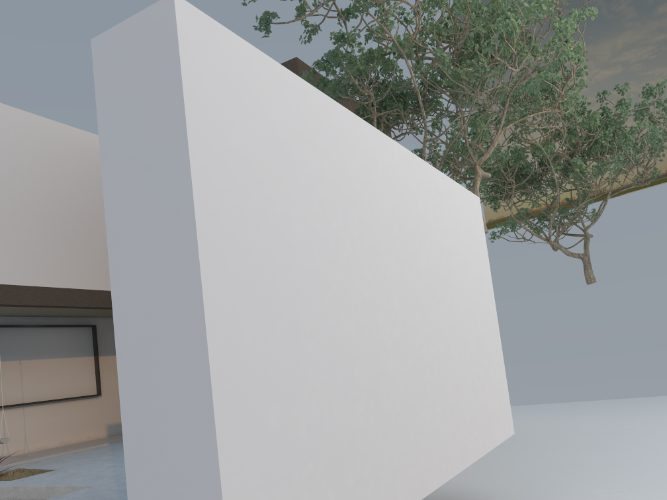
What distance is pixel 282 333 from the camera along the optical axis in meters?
2.51

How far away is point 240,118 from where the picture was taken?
2569mm

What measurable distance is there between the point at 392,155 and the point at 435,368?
59.0 inches

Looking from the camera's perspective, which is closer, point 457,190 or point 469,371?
point 469,371

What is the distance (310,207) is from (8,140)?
9006 millimetres

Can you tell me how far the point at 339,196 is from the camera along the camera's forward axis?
325 cm

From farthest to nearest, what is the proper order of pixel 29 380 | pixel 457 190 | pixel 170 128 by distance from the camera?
pixel 29 380 > pixel 457 190 > pixel 170 128

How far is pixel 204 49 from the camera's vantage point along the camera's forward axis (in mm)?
2446

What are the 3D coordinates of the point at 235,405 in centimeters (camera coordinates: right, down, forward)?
(-37, 58, 215)

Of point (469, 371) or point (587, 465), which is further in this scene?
point (587, 465)

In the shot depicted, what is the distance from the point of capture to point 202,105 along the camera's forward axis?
2.36 meters

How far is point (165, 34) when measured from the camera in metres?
2.35

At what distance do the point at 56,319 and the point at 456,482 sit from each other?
23.8 ft

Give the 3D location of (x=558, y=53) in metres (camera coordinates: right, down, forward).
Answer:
(2.92, -2.54, 7.86)

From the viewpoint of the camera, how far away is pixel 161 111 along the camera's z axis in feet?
7.62

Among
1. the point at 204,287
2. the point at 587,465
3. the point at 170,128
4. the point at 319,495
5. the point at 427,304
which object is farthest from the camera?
the point at 587,465

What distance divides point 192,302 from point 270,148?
0.91m

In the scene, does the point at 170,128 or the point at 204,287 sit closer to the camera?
the point at 204,287

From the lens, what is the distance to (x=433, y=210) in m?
4.62

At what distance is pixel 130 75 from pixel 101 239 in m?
9.49

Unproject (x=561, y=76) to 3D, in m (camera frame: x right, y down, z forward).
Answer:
(3.41, -2.58, 9.02)

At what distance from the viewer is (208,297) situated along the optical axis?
2147 millimetres

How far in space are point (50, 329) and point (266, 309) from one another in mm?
8728
